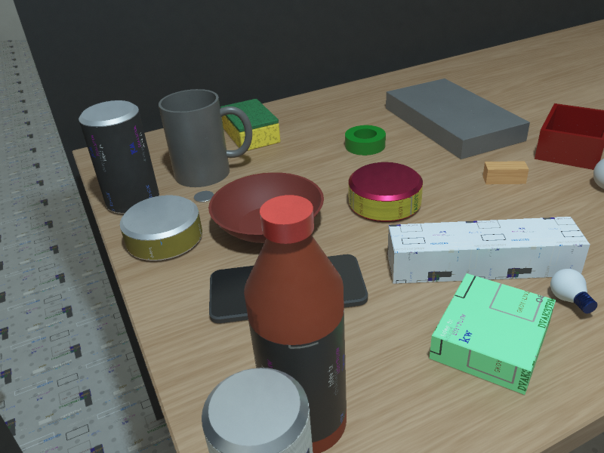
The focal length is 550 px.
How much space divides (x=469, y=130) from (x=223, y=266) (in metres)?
0.39

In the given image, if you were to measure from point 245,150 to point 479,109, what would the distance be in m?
0.34

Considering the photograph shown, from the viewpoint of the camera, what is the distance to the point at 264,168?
0.74 metres

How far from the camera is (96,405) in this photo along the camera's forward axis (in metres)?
1.30

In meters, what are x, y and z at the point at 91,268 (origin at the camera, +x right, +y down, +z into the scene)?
(-0.658, 0.131, 1.734)

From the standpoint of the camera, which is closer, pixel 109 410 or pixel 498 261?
pixel 498 261

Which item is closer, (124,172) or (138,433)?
(124,172)

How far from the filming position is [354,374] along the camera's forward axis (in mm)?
451

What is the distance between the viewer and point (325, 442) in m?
0.39

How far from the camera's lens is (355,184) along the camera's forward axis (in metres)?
0.63

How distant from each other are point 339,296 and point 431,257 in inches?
8.34

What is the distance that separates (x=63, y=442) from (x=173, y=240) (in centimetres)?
88.5

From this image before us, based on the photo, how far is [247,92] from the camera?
3.137ft

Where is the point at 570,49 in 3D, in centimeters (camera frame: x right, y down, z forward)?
(51.2, -33.8, 105.8)

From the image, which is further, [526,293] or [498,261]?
[498,261]

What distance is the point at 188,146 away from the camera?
0.68 meters

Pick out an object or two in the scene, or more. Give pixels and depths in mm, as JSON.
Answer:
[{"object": "bulb", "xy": [572, 289], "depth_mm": 486}, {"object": "sponge", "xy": [259, 121], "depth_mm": 782}]

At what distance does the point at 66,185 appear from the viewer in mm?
2183
